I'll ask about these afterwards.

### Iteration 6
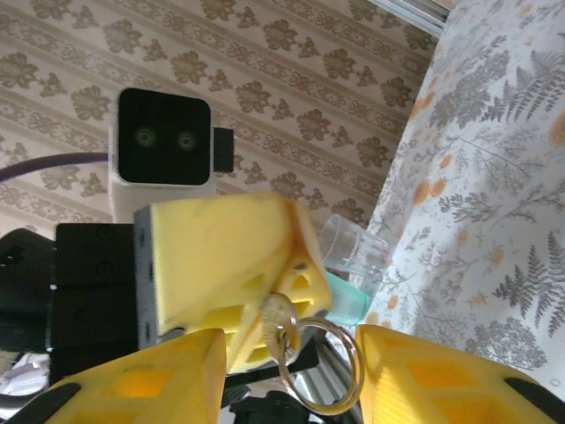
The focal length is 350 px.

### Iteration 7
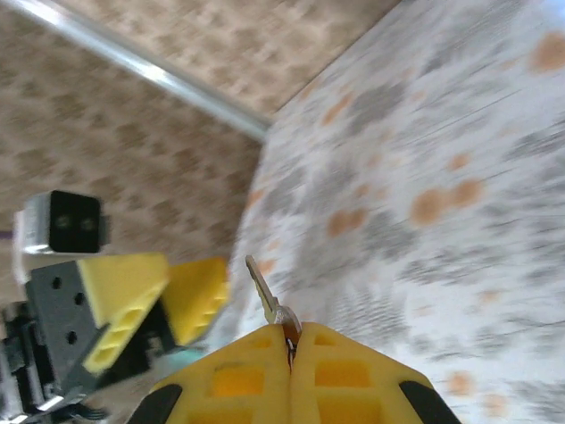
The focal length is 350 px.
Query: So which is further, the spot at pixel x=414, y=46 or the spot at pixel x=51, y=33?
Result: The spot at pixel x=51, y=33.
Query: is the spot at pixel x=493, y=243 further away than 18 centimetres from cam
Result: Yep.
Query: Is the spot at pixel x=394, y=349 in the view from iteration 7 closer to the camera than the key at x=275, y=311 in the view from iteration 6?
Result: Nope.
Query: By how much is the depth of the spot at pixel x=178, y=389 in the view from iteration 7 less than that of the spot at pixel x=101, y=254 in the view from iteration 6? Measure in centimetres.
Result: 6.6 centimetres.
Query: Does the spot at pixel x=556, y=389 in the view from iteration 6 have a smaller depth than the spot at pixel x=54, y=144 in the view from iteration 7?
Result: Yep.
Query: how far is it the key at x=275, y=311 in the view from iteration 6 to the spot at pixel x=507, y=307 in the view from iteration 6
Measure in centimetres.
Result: 27.9 centimetres.
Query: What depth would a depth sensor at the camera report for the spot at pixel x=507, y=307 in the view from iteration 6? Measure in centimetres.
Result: 28.7 centimetres.
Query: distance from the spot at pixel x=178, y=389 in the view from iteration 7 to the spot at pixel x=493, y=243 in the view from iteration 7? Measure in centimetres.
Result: 28.5 centimetres.
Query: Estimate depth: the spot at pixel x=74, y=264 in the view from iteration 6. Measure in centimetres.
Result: 12.4 centimetres.
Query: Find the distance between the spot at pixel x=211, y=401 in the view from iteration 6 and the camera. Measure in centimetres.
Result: 7.8 centimetres.
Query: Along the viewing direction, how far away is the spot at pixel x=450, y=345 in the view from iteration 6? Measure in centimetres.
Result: 33.1 centimetres.
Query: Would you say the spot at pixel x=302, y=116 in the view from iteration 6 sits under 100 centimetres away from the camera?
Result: Yep.
